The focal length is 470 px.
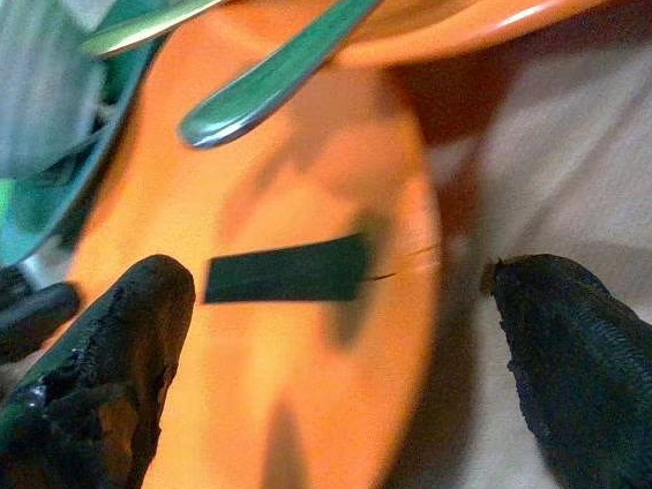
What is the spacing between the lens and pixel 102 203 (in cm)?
24.9

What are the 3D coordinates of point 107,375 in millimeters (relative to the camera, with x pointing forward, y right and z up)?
(64, -30, -18)

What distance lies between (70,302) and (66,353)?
15.3cm

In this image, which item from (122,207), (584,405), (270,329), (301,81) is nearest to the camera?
(584,405)

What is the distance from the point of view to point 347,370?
4.55 inches

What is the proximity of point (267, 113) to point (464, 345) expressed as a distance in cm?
6.6

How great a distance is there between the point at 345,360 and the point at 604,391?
0.062 m

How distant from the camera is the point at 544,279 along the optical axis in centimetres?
8.3

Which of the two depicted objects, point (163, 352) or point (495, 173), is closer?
point (163, 352)

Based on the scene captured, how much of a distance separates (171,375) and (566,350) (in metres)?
0.067

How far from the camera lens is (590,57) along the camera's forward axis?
11.1 cm

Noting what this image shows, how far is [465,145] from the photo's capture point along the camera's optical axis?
12.3 centimetres

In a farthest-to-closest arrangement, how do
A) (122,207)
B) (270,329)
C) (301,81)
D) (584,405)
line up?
(122,207) → (270,329) → (301,81) → (584,405)

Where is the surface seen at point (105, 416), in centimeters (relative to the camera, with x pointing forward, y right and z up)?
(6.0, -2.9, -2.3)

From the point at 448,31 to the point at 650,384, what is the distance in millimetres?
65

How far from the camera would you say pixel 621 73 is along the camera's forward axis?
0.106 meters

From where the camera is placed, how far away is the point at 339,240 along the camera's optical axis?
13.5 cm

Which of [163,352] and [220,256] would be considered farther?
[220,256]

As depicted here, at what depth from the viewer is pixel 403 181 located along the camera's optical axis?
0.379ft

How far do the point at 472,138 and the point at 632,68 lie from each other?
0.036 meters

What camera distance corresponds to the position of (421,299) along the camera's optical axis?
0.102 m

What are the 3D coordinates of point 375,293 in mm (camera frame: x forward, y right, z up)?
(115, 12, -12)

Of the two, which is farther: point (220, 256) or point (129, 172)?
point (129, 172)
